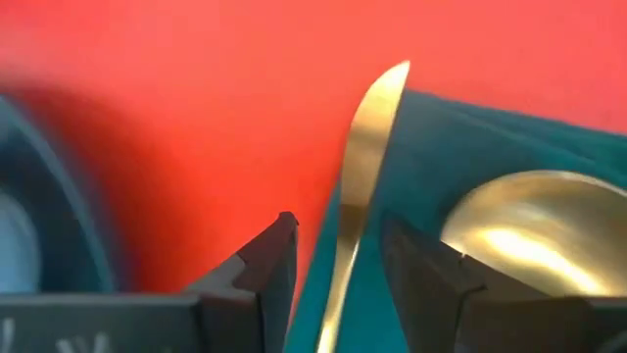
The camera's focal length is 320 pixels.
**Question:** What's the depth to the spot at pixel column 130, row 164?
**Answer:** about 13.5 centimetres

**Question:** What's the camera's distance to the spot at pixel column 524, row 48?
**Answer:** about 9.9 centimetres

**Question:** The gold knife @ column 358, row 176 to the gold spoon @ column 518, row 230, how far?
**Answer:** about 5.3 centimetres

